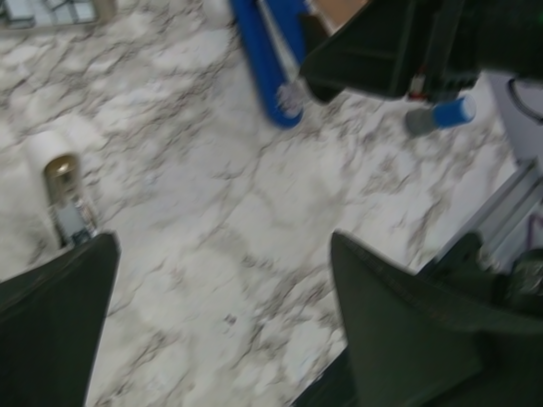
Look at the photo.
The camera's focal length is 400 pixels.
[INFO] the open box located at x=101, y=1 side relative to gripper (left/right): Left.
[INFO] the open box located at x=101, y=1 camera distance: 263 mm.
